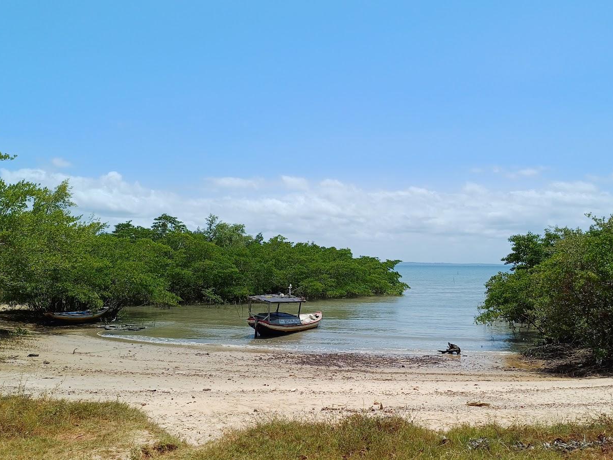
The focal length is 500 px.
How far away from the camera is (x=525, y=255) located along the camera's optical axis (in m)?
28.1

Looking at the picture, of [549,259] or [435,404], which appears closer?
[435,404]

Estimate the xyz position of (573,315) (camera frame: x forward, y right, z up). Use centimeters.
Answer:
(1603, 893, -286)

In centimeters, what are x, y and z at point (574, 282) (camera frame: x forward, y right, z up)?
(1570, 878, -172)

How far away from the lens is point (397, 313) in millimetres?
41431

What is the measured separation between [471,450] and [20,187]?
18.3 metres

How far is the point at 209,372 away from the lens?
16377 millimetres

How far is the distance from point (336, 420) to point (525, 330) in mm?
24909

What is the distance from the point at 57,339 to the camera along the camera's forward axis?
918 inches

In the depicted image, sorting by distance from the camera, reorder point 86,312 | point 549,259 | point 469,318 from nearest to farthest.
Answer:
1. point 549,259
2. point 86,312
3. point 469,318

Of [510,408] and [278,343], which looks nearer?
[510,408]

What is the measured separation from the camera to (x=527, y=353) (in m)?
20.9

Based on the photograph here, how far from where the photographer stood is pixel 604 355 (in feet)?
50.0

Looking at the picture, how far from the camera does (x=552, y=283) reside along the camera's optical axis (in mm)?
16475

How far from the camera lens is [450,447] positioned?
6672mm

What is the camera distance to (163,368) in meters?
17.0

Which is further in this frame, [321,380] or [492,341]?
[492,341]

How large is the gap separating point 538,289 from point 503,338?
9977mm

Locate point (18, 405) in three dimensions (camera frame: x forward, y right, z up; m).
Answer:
(7.85, -4.37, -2.67)

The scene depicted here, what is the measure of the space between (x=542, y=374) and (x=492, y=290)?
25.3ft

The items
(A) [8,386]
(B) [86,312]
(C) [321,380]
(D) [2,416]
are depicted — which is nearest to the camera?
(D) [2,416]

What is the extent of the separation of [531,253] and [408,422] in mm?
22827

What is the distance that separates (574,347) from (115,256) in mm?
27414
